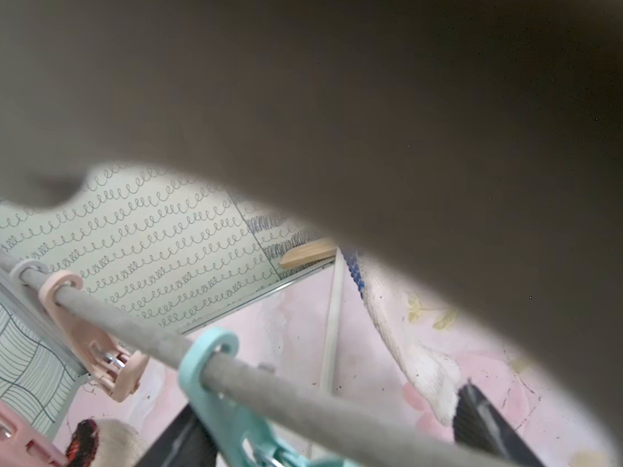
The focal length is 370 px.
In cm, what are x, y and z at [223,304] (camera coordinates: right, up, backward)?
(-14.9, -11.1, -66.5)

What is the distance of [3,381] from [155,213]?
276 mm

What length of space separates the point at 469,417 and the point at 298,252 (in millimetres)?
523

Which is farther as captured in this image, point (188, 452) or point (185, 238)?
point (185, 238)

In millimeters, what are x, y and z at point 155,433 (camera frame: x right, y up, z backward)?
(-175, -209, -458)

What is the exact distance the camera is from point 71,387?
632 mm

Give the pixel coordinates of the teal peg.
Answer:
[267, 449]

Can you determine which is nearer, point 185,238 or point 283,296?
point 283,296

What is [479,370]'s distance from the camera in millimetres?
334

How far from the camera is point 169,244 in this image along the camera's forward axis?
59.4cm

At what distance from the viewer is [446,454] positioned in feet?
0.21

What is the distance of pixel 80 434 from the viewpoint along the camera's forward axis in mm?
175

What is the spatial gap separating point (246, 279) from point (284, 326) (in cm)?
17.2

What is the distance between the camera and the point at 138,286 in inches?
24.65

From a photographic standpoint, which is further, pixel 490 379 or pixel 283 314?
pixel 283 314

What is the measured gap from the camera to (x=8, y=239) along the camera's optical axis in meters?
0.56

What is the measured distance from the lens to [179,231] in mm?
586
